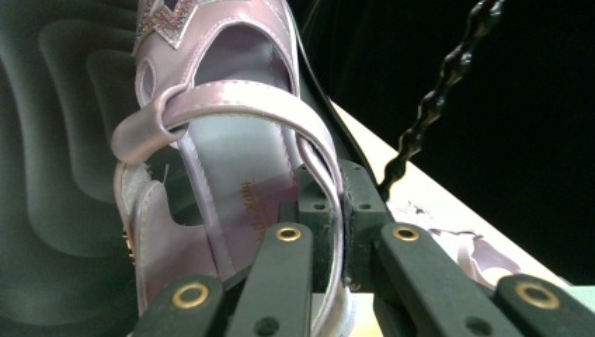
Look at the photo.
How far off is the beaded black post at (434, 106) from whoever took this picture in cm?
19.8 cm

Depth reading at the spot at (462, 55) in cm?
18.1 cm

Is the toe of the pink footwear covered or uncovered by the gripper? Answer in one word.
Uncovered

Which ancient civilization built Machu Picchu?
Machu Picchu was built by the Inca civilization.

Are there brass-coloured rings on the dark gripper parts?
Yes, several brass-coloured rings are visible on the gripper.

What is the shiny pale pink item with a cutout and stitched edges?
a sandal

